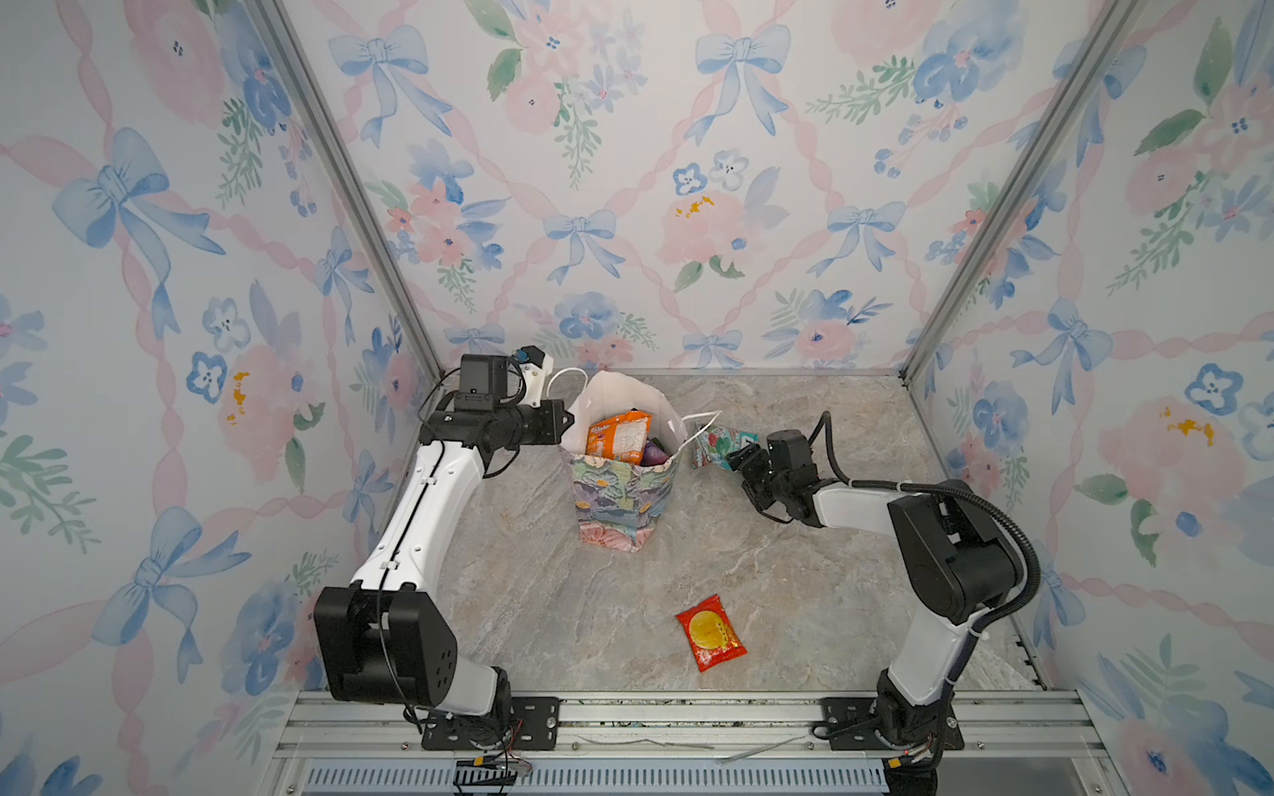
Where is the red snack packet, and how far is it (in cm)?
(712, 639), 82.5 cm
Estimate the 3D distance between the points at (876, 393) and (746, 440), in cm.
37.6
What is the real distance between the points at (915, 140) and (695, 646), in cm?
94.3
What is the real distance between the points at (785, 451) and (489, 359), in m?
0.473
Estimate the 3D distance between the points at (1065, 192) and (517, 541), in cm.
112.8
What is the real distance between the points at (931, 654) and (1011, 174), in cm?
84.8
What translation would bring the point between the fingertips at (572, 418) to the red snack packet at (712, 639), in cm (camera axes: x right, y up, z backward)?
23.4, -36.8, 0.0
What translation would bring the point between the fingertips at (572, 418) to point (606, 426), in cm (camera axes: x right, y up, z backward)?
5.0, -1.5, -7.7
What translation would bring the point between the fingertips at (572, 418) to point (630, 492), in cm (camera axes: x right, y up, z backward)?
9.8, -11.9, 3.1
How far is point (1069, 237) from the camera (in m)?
0.807
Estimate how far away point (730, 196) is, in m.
0.939
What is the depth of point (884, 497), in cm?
60.1
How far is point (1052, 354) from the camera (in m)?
0.841
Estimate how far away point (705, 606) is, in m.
0.874
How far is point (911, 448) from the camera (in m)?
1.092
